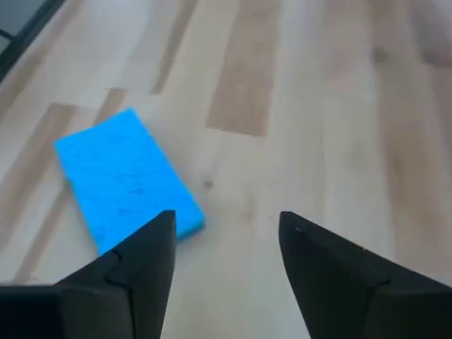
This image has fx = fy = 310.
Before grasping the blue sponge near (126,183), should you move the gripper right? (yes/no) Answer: No
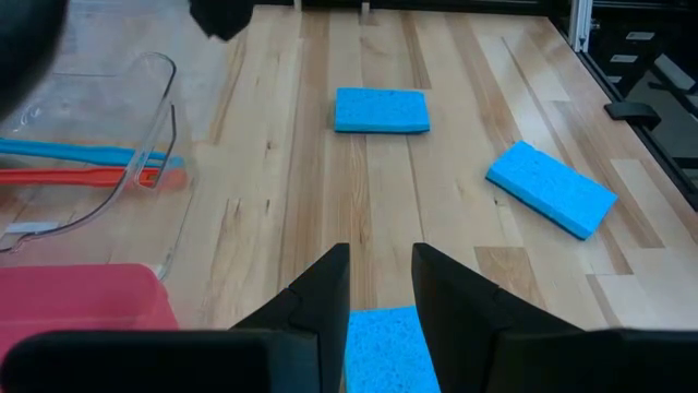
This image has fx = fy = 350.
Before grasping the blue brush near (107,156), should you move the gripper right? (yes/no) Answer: No
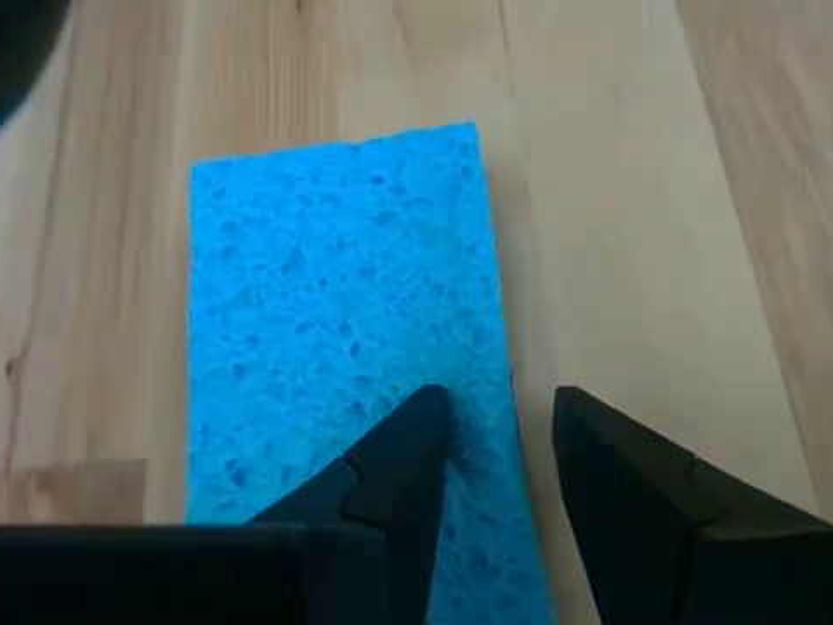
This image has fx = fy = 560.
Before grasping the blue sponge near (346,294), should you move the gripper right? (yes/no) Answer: No
